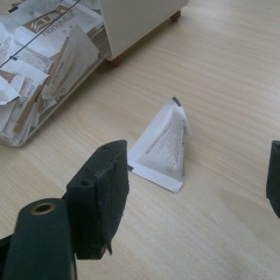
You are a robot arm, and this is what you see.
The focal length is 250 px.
Measured in 3D, the distance from the sachet at (163, 145) to the surface at (236, 254) is 3.4 inches.
Relative to the camera, the sachet at (163, 145) sits at a depth of 7.4 inches.
Measured from the camera, the surface at (130, 12) is 10.0 inches away.
